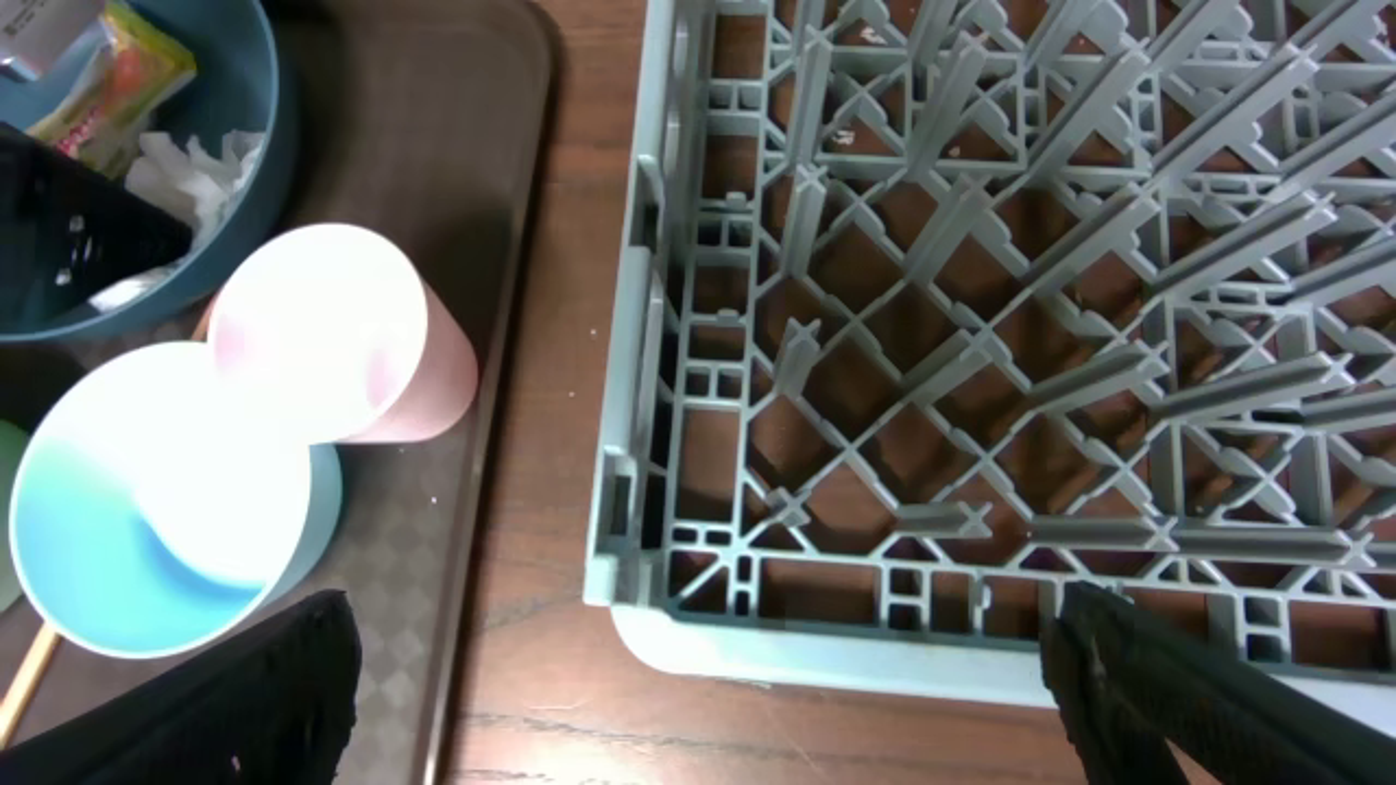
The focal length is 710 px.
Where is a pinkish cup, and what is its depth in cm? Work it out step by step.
Pixel: (341, 345)
Edges: (270, 421), (417, 275)
Size in the image = sqrt((417 - 270)**2 + (421 - 275)**2) = 207 px
True size ~ 7.3 cm
Distance = focal length * true size / size in the image = 710 * 7.3 / 207 = 25.0 cm
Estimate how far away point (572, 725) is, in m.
0.286
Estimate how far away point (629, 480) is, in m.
0.216
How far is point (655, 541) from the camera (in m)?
0.286
